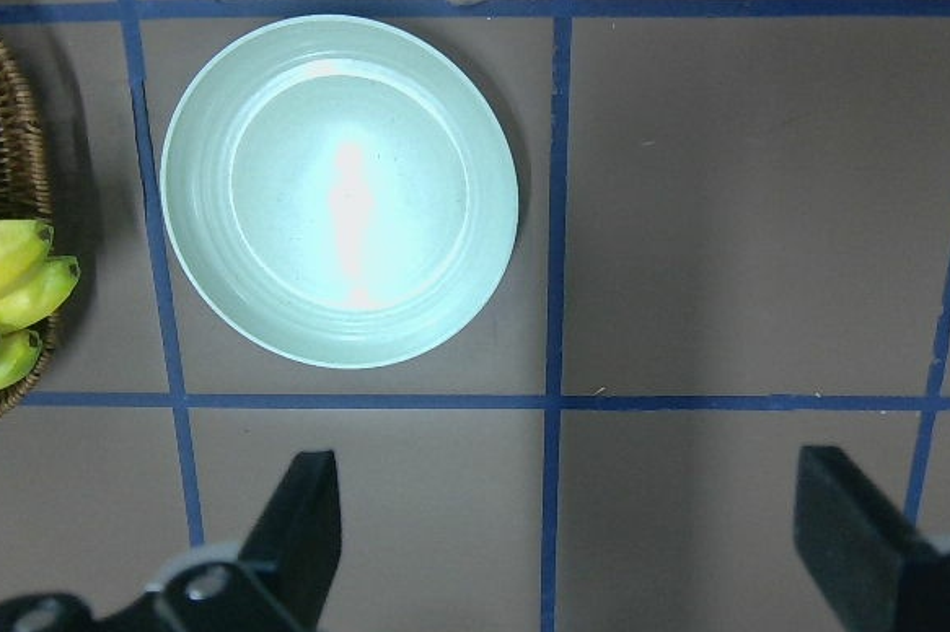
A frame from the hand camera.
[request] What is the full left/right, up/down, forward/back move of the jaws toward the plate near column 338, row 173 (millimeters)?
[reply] left by 118 millimetres / up by 39 millimetres / forward by 290 millimetres
